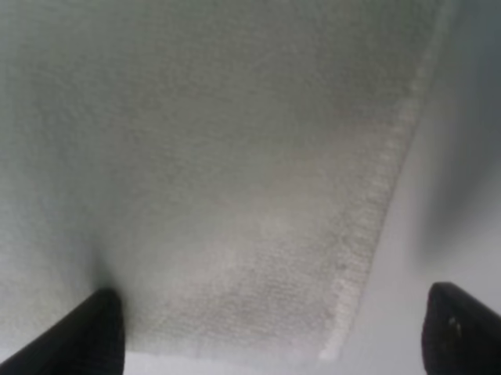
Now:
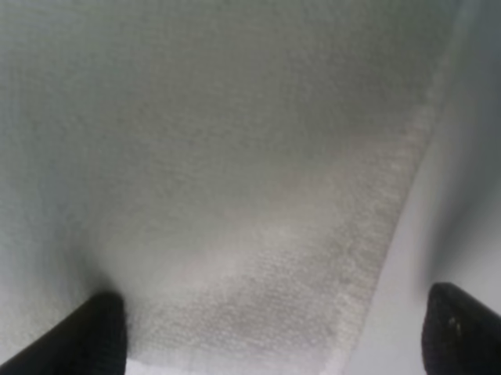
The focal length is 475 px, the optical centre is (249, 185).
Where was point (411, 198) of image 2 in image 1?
[401, 186]
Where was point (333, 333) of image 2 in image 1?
[332, 316]
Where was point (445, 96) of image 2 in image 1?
[429, 88]
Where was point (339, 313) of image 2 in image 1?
[336, 298]
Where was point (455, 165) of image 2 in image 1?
[442, 153]
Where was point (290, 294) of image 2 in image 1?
[289, 282]
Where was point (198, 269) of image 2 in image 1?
[200, 262]
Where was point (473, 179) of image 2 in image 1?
[459, 165]
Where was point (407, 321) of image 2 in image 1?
[402, 304]
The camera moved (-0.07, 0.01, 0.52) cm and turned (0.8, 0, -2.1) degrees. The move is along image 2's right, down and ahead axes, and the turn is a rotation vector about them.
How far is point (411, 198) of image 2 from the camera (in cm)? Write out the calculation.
Same point in image 1: (401, 186)
Lens distortion: small
Corrected for the turn = (401, 186) rotated by (-0.8, 0, 2.1) degrees = (401, 198)
Parallax in x = 401 - 411 = -10 px
Pixels from centre = 401 - 249 = 152 px
Depth = (focal length * move right - pixels from centre * move ahead) / parallax = (475 * (-0.07) - 152 * 0.52) / (-10) = (-33.25 - 79.04) / (-10) = -112.29 / (-10) = 11.2 cm
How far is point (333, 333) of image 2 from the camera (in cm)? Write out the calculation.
Same point in image 1: (332, 316)
Lens distortion: small
Corrected for the turn = (332, 316) rotated by (-0.8, 0, 2.1) degrees = (327, 326)
Parallax in y = 326 - 333 = -7 px, too small to triangulate
Estimated depth ~ 12.7 cm
